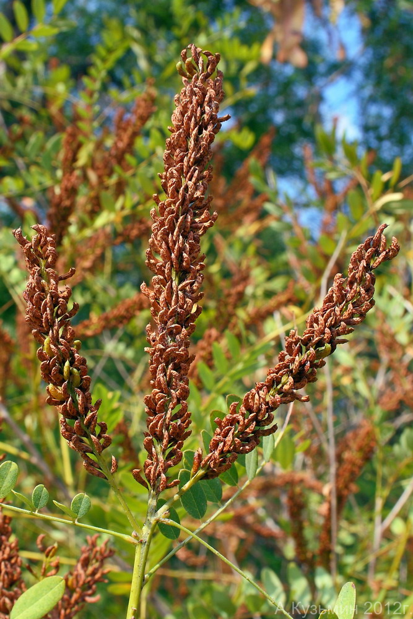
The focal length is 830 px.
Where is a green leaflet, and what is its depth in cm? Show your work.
Position in the image: (192, 496)
Edges: (182, 468), (200, 517)
Apparent size = sqrt((200 - 182)**2 + (517 - 468)**2) = 52 px
True size ~ 1.7 cm
Distance from the camera = focal length * true size / apparent size = 830 * 1.7 / 52 = 27.1 cm
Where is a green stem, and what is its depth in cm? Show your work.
Position in the image: (217, 511)
Edges: (144, 583), (293, 402)
Apparent size = sqrt((293 - 144)**2 + (583 - 402)**2) = 234 px
True size ~ 7.5 cm
Distance from the camera = focal length * true size / apparent size = 830 * 7.5 / 234 = 26.6 cm
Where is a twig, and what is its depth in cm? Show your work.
Position in the image: (332, 468)
Edges: (328, 362), (334, 579)
Apparent size = sqrt((334 - 328)**2 + (579 - 362)**2) = 217 px
True size ~ 11.7 cm
Distance from the camera = focal length * true size / apparent size = 830 * 11.7 / 217 = 44.8 cm
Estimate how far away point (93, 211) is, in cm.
54.5
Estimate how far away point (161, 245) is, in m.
0.248
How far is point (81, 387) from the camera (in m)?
0.245
